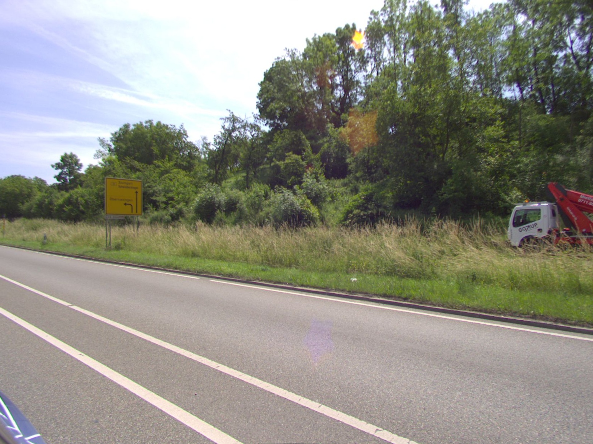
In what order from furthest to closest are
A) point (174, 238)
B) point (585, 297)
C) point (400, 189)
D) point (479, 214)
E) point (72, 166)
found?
point (72, 166) → point (400, 189) → point (479, 214) → point (174, 238) → point (585, 297)

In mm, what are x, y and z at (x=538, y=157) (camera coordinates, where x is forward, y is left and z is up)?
(24200, -15852, 4119)

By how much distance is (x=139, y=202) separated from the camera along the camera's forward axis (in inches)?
842

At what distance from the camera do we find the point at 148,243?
61.5ft

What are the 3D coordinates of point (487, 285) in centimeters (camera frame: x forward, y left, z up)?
(749, -387, -125)

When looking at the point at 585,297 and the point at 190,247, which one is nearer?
the point at 585,297

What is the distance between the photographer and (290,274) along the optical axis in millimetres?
9742

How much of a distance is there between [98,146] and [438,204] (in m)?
65.5

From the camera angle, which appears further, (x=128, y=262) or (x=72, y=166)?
(x=72, y=166)

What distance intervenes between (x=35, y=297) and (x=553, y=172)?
106 feet

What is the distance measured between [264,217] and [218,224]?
4.45 meters

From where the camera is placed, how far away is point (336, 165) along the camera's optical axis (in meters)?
42.2

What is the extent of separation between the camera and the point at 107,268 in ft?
46.5

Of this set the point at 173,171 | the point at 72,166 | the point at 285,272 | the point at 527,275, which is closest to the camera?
the point at 527,275

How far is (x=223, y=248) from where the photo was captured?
51.1 ft

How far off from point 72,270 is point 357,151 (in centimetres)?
4168

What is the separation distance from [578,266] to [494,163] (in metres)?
21.2

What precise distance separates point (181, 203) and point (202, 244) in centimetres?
2312

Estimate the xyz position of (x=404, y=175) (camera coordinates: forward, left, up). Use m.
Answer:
(24.91, -7.30, 3.02)

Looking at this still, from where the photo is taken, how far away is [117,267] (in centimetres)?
1430

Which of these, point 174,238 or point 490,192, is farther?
point 490,192

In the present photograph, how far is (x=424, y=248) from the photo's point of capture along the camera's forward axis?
920 centimetres

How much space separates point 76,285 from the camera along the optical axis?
384 inches
